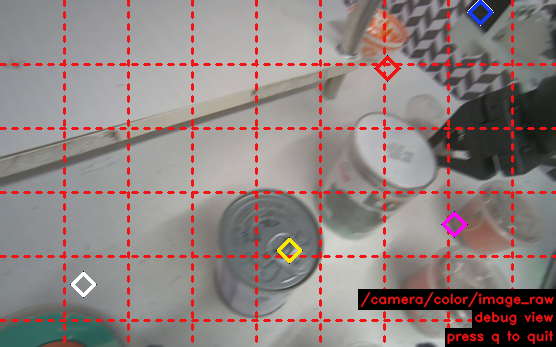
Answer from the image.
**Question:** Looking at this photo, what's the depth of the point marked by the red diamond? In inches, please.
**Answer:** about 20.8 in

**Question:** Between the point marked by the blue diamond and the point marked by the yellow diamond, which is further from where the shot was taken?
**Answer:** the point marked by the blue diamond

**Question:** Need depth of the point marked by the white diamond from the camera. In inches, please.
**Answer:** about 7.8 in

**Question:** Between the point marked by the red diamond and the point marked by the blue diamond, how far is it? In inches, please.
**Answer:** about 11.8 in

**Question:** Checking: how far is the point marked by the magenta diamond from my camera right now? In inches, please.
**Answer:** about 13.5 in

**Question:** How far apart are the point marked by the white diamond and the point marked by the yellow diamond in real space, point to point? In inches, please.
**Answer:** about 6.7 in

